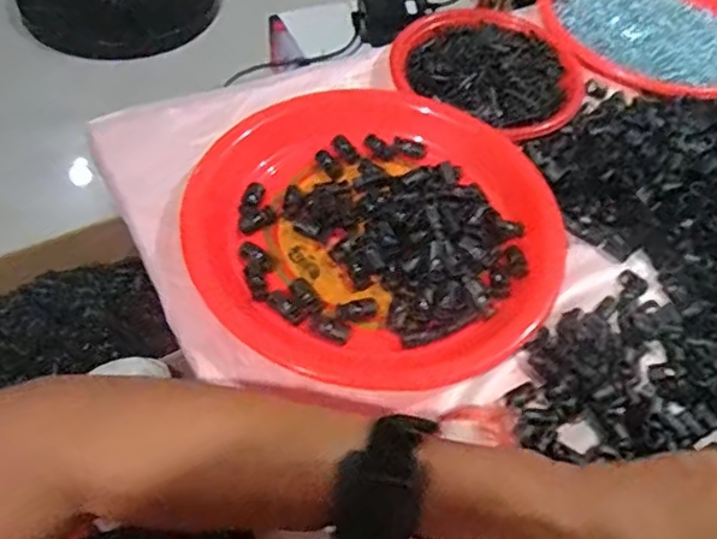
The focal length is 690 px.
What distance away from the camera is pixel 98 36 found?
4.991 ft

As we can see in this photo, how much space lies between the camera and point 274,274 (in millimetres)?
460

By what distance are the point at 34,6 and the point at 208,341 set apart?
1.296 metres

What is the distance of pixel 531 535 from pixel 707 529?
7.1 cm

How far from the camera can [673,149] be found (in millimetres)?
512

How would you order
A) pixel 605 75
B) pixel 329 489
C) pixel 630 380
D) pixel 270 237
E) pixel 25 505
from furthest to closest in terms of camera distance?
pixel 605 75 > pixel 270 237 > pixel 630 380 > pixel 329 489 > pixel 25 505

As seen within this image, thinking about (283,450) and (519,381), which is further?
(519,381)

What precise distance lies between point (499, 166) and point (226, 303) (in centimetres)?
23.4

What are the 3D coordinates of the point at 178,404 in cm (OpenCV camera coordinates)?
(-7.6, 5.7, 28.9)

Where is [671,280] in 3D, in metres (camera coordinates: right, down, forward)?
(0.220, 0.008, 0.482)

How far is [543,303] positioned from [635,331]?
0.065 m

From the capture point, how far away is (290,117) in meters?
0.530

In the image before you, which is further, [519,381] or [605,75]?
[605,75]

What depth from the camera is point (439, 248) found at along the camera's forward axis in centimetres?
45.9

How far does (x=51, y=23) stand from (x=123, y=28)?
0.496 feet

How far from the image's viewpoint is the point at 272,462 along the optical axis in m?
0.291

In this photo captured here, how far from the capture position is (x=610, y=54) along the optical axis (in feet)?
1.984

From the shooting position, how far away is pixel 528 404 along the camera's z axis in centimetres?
42.2

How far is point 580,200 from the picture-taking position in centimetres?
51.0

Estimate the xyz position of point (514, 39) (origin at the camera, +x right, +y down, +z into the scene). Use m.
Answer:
(0.135, -0.199, 0.594)

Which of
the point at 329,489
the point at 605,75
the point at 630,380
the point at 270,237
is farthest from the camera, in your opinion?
the point at 605,75

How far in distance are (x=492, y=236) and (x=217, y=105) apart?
24.4 cm

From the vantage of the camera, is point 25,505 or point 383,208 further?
point 383,208
